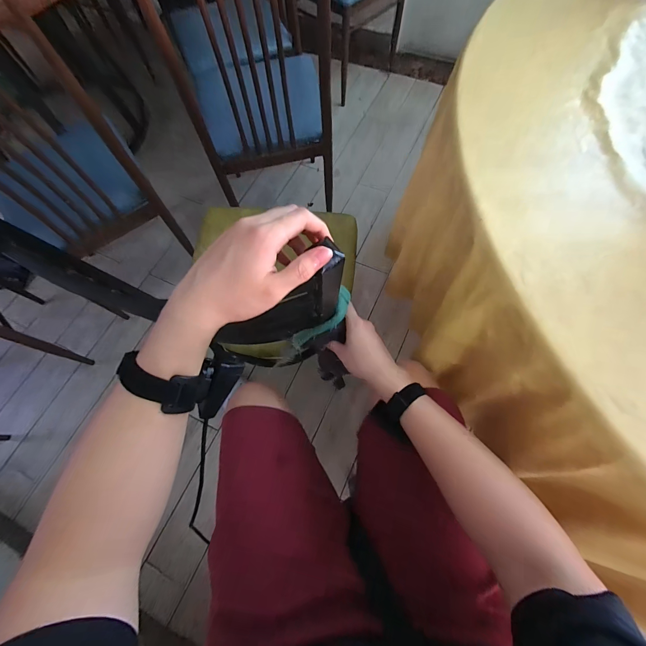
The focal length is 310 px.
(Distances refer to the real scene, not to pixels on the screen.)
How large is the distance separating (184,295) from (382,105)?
173.4 cm

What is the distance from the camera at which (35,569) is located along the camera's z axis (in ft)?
0.81

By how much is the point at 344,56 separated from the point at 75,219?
1.30m

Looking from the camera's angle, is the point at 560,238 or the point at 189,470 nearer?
the point at 560,238

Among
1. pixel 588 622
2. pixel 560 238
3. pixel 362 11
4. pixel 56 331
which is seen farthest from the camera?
pixel 362 11

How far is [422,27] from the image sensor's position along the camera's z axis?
157.6 cm

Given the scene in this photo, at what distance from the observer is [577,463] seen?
0.36m

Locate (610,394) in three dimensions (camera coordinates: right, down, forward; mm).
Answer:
(299, 74, 321)

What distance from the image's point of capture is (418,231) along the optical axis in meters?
0.61

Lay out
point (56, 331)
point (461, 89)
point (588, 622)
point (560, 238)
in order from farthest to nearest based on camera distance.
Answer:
point (56, 331) > point (461, 89) > point (560, 238) > point (588, 622)

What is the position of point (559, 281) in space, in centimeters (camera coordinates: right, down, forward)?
(28.2, -5.0, 36.9)

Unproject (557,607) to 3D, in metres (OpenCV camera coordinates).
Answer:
(0.193, 0.234, 0.254)

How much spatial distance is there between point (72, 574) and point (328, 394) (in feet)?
2.83

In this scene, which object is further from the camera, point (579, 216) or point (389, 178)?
point (389, 178)

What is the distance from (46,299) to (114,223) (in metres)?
0.66

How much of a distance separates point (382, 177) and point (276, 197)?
0.50m

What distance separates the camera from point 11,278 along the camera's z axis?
1218 millimetres

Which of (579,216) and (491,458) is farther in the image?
(579,216)

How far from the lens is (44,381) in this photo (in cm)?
111.9

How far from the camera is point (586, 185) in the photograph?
1.361 feet

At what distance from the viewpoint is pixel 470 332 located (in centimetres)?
46.9

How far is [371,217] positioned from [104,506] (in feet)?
4.30

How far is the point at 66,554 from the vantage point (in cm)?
25.4
